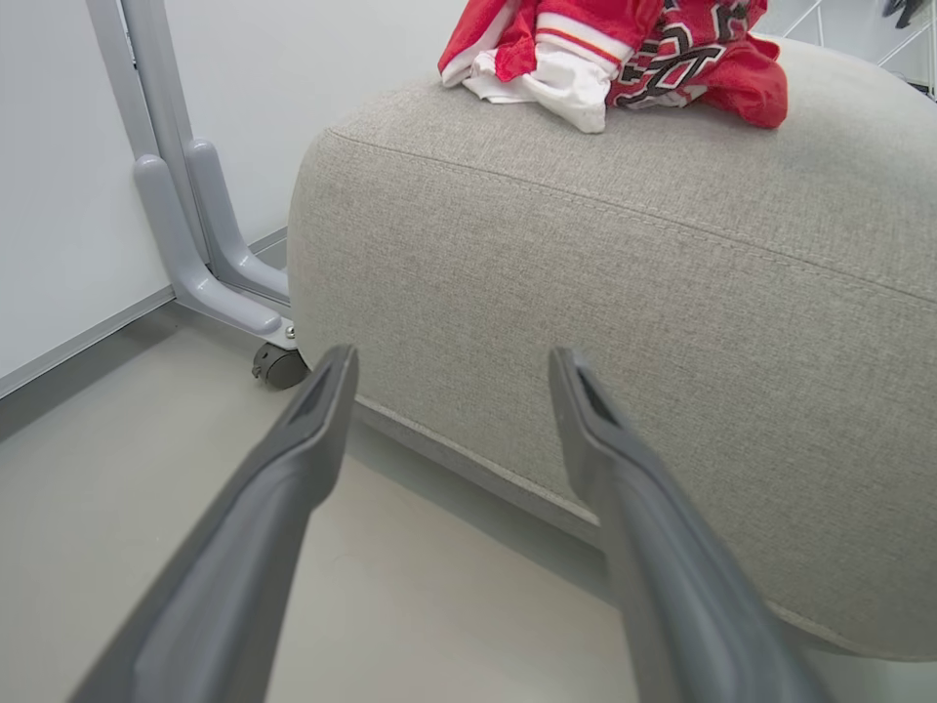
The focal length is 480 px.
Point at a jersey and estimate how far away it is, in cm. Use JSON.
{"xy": [672, 59], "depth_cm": 27.8}
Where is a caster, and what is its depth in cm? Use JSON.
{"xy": [279, 364], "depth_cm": 56.1}
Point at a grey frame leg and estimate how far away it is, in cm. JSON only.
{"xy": [169, 228], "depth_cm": 55.9}
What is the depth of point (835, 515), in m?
0.24
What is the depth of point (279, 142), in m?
0.68
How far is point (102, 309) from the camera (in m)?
0.53
